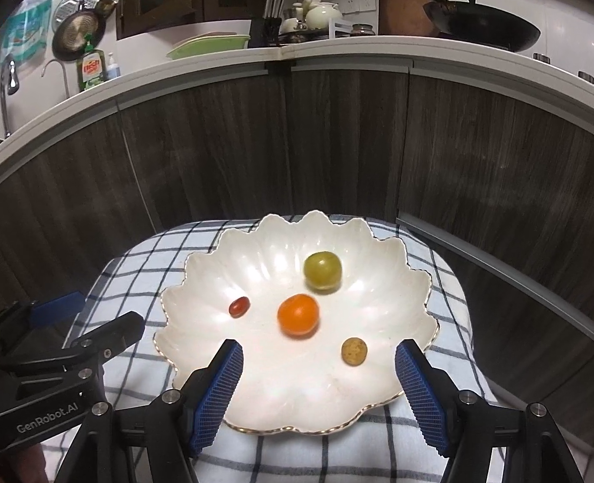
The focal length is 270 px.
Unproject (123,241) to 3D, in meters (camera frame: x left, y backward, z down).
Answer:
(0.427, -0.559, -0.011)

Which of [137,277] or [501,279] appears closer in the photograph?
[137,277]

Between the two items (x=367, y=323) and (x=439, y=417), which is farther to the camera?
(x=367, y=323)

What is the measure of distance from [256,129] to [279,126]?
0.079m

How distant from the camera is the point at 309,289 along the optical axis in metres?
0.338

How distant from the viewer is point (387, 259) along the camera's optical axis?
0.301 metres

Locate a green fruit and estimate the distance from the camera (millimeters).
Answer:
(323,270), 309 millimeters

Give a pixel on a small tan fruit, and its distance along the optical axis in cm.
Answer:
(354,352), 23.3 cm

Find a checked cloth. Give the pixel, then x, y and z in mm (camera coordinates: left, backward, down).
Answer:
(359,470), at (-49, -159, 192)

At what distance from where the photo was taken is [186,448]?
5.6cm

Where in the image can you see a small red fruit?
[239, 306]

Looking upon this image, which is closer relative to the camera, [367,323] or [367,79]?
[367,323]

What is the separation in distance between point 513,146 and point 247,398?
1.698ft

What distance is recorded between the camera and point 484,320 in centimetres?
48.7

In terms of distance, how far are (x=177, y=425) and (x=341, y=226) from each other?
31.2cm

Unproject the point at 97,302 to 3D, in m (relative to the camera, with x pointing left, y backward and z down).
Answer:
(0.335, -0.344, 0.089)

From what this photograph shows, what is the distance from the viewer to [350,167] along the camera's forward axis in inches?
24.98

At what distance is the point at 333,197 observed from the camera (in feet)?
2.402

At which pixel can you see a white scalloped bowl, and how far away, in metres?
[272,388], 0.231 metres

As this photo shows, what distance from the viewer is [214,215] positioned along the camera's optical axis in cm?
72.0

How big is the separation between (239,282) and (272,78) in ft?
1.924

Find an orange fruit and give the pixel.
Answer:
(298, 315)

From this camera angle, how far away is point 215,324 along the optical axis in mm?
296
